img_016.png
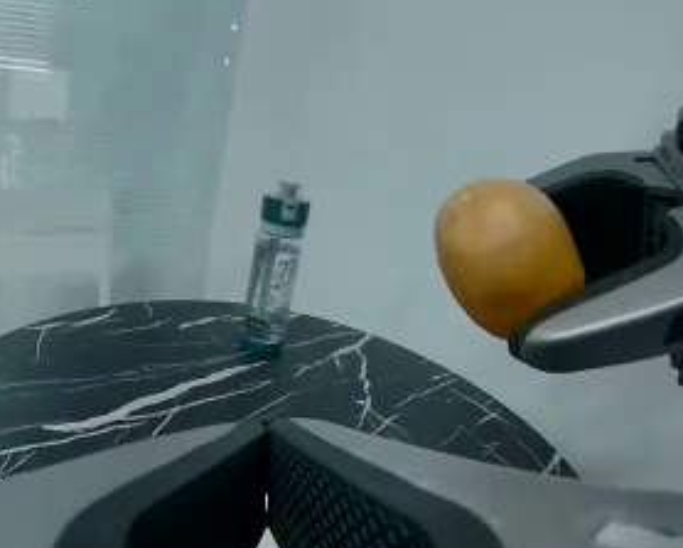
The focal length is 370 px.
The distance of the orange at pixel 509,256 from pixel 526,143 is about 612 mm.
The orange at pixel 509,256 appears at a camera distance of 138 mm.
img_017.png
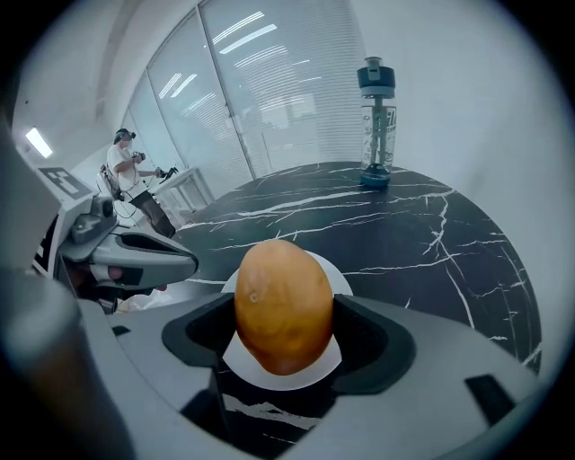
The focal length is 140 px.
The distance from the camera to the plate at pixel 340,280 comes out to 137 mm.
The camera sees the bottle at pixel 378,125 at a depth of 187 mm.
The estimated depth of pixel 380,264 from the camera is 146 mm.
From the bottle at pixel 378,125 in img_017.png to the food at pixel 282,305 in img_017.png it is 314 mm.
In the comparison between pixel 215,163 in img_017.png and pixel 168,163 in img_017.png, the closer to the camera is pixel 215,163 in img_017.png.
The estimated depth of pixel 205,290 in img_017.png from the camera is 173 mm.
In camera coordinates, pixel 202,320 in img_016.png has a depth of 611 mm.
